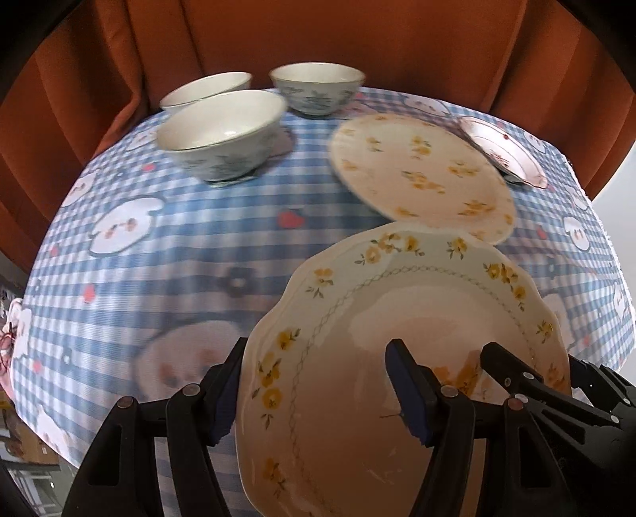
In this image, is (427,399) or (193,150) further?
(193,150)

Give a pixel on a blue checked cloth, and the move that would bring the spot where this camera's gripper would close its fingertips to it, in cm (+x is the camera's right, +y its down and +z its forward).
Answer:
(198, 259), offset (-10.1, -5.1, 5.5)

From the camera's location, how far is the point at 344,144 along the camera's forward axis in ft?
0.69

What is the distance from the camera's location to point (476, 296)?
0.14 metres

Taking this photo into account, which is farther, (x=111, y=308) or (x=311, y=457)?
(x=111, y=308)

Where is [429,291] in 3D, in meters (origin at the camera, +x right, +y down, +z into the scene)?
(0.066, 0.008, 0.138)

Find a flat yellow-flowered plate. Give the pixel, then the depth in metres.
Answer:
(421, 170), 0.240 metres

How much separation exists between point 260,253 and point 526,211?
346mm

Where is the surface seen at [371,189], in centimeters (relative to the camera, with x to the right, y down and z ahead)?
(4.0, -6.9, 18.1)

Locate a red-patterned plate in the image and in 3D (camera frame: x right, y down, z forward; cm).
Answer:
[505, 151], at (33.3, -22.8, 30.1)

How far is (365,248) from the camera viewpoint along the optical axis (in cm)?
12.8

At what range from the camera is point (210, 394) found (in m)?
0.07

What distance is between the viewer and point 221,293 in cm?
17.3

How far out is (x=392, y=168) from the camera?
9.25 inches

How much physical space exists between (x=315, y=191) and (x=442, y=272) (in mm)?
142

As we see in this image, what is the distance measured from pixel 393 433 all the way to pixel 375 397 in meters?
0.03

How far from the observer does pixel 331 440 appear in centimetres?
10.6

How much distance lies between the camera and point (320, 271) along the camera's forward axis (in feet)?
0.39

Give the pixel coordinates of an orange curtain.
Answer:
(318, 35)

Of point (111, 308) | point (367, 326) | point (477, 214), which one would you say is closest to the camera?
point (367, 326)

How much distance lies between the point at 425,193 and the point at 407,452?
22.6 centimetres
